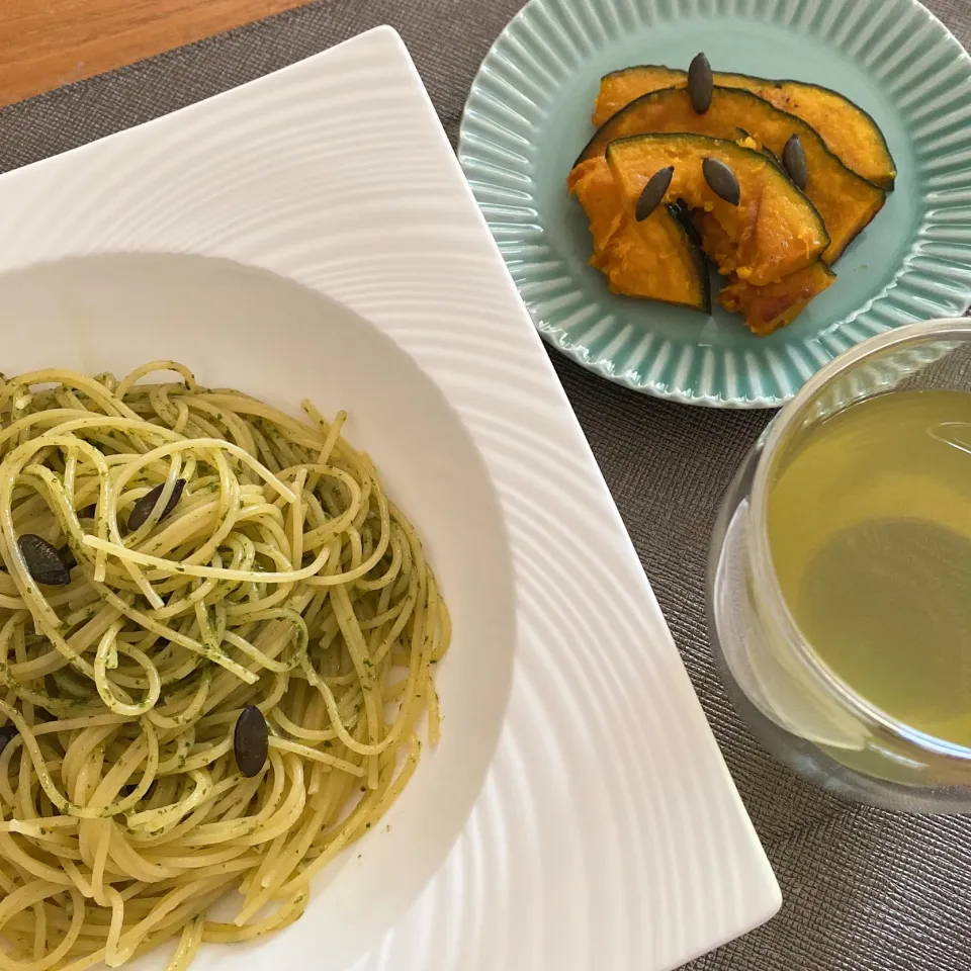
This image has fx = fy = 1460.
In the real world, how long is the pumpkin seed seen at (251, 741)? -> Around 0.6 inches.
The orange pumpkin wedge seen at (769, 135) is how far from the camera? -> Around 14.7 inches.
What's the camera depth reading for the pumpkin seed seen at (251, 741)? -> Around 12.0 inches.
